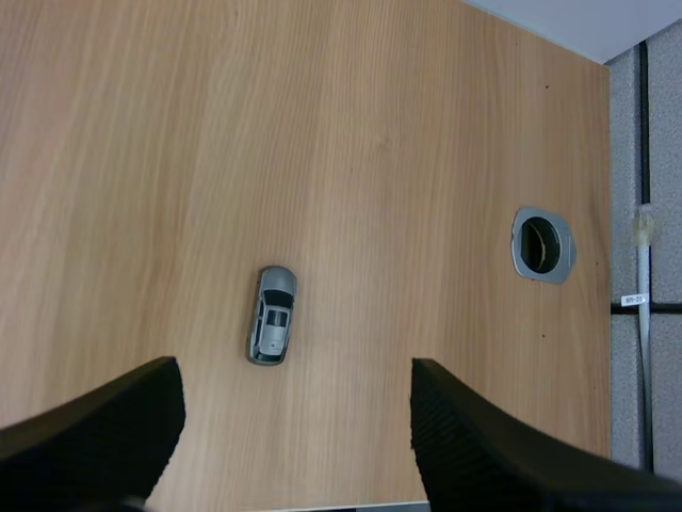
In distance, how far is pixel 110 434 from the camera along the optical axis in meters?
0.08

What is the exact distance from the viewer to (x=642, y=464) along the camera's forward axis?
1.270 ft

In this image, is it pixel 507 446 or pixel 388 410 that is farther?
pixel 388 410

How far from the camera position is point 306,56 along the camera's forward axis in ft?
1.08

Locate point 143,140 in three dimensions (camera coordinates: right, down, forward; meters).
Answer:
(-0.136, -0.081, 0.278)

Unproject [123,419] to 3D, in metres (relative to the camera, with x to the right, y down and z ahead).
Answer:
(-0.047, 0.034, 0.087)

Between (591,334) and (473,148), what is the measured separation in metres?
0.23

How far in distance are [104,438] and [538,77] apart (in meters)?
0.48

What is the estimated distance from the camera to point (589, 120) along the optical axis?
449 mm

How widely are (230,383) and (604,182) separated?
1.422ft

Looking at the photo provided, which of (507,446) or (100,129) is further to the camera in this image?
(100,129)

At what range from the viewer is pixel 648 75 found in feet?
1.41

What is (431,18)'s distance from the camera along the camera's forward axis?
38.1 centimetres

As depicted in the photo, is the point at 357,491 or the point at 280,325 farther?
the point at 357,491

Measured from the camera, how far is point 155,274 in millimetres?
272

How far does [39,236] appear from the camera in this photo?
0.25m

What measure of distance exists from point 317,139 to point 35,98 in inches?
7.30

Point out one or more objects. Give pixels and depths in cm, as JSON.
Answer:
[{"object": "small grey car", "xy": [274, 314], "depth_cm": 27.8}]
